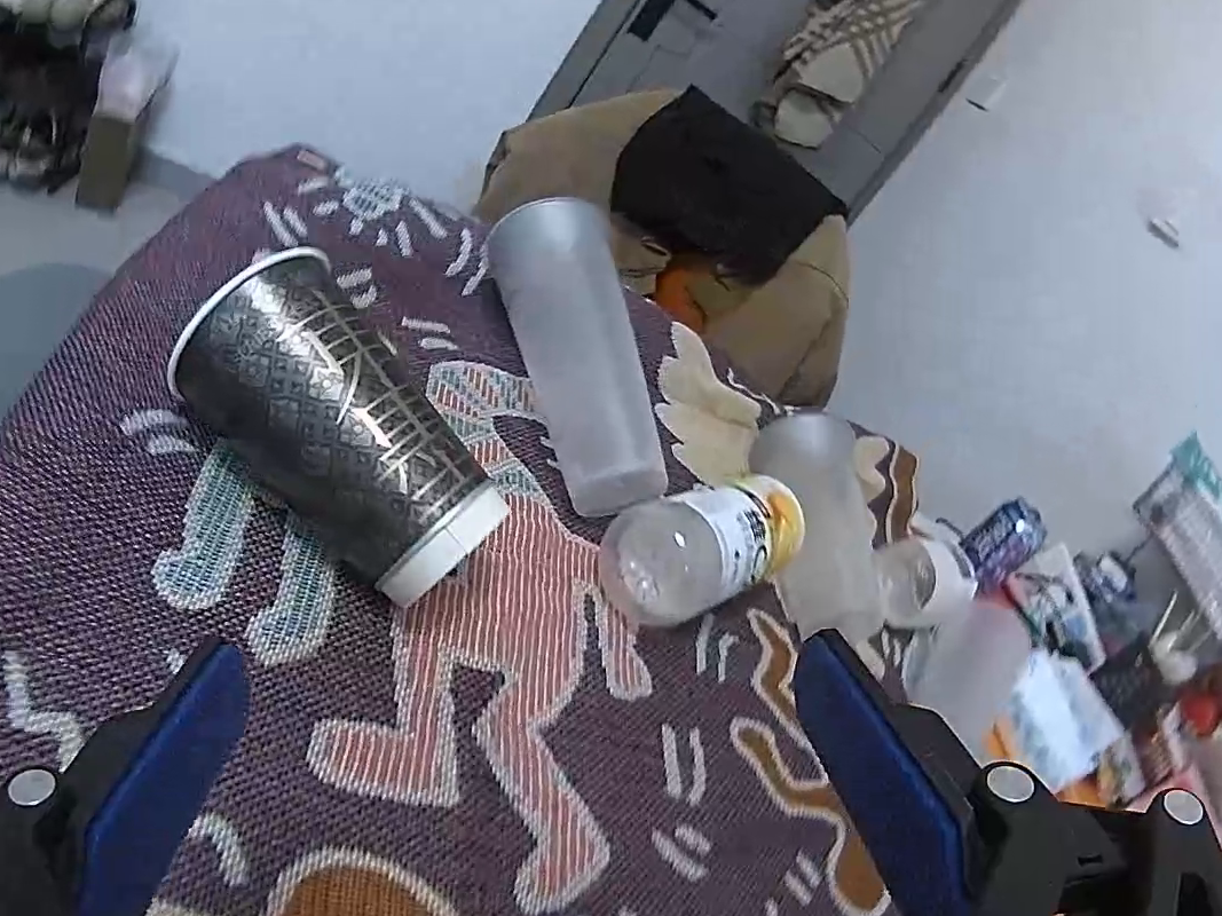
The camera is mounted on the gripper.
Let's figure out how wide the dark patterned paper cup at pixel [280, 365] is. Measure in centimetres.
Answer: Roughly 7.1 centimetres
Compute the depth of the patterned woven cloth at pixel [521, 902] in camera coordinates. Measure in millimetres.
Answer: Roughly 219 millimetres
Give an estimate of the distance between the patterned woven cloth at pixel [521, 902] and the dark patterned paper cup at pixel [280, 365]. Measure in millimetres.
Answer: Roughly 219 millimetres
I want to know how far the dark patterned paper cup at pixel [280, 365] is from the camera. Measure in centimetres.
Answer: Roughly 25.1 centimetres
